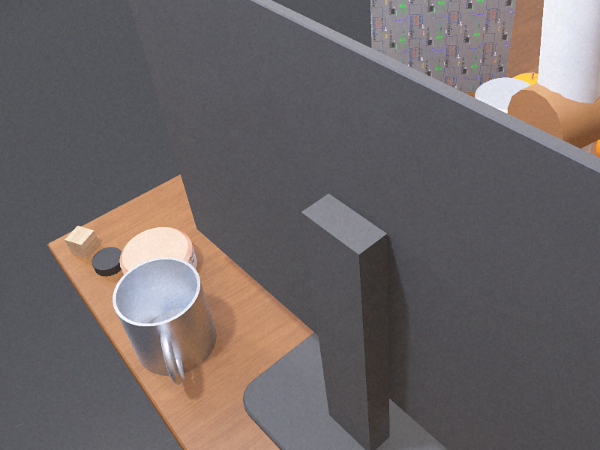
Camera-to-mug at 161,301 range? Round it.
0.75 m.

camera to point 366,413 distance pls
Round it.
0.56 m.

Measure the straight-line distance from the mug at 161,301 to the block at 82,241. Round it.
0.15 m.

Along the viewing direction, how far away is the cap at 107,262? Round it.
0.81 m.

How much further from the lens than point 424,182 is point 395,406? Round it.
0.27 m.

